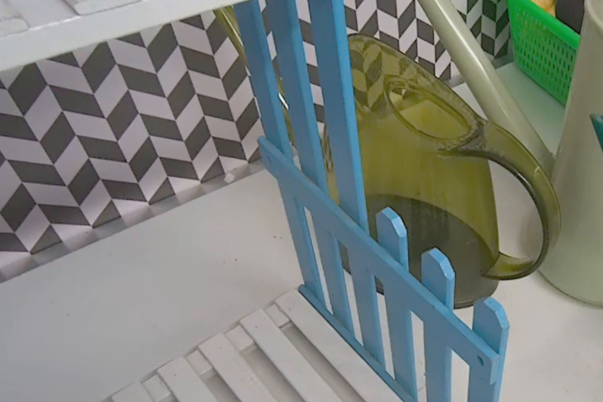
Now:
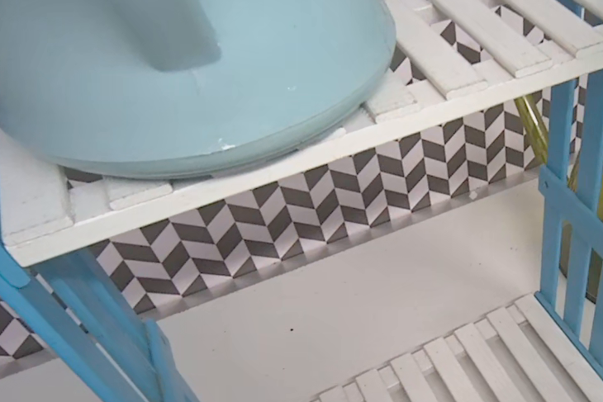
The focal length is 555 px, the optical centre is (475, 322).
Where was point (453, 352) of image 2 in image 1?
[198, 373]
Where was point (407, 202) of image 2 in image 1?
[140, 193]
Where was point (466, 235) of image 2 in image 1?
[216, 226]
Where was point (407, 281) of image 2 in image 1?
[145, 289]
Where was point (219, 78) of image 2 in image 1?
out of view
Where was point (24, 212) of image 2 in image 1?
out of view
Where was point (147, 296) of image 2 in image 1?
out of view
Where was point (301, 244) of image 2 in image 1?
out of view
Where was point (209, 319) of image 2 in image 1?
out of view
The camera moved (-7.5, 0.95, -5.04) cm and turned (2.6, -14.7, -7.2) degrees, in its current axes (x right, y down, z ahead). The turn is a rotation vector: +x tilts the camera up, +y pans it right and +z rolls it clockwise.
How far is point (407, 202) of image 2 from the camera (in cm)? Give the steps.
In image 1: (140, 193)
Lens distortion: small, but non-square pixels can throw off triangulation
Depth ≈ 62.1 cm
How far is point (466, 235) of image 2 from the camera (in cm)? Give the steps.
In image 1: (216, 226)
Lens distortion: small, but non-square pixels can throw off triangulation
Depth ≈ 59.4 cm
